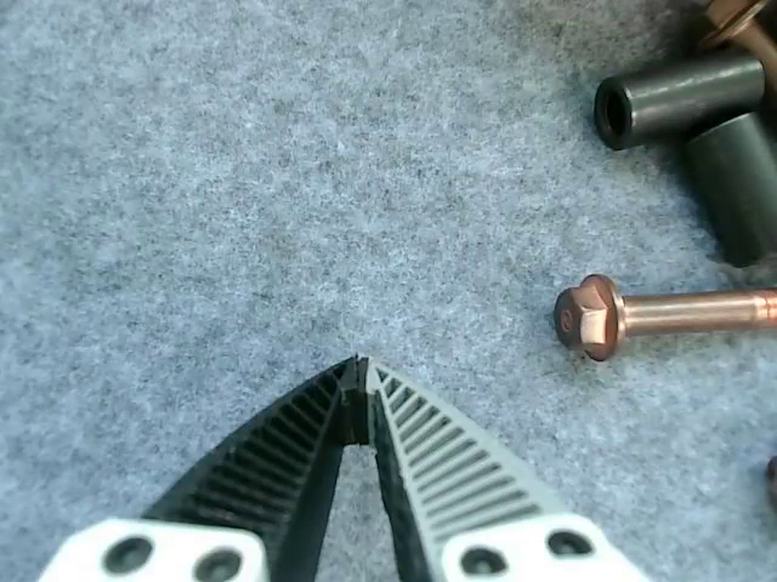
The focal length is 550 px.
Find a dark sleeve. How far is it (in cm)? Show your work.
Position in the image: (738, 183)
Endpoints: (714, 127), (771, 252)
Size in the image = sqrt((771 - 714)^2 + (252 - 127)^2) = 137 px
Actual size: about 3.1 cm
Distance from the camera = focal length * actual size / size in the image = 550 * 3.1 / 137 = 12.4 cm
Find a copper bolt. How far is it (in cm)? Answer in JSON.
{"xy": [662, 317], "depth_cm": 12.2}
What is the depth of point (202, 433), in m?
0.131
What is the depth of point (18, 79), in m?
0.136
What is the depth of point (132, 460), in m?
0.130
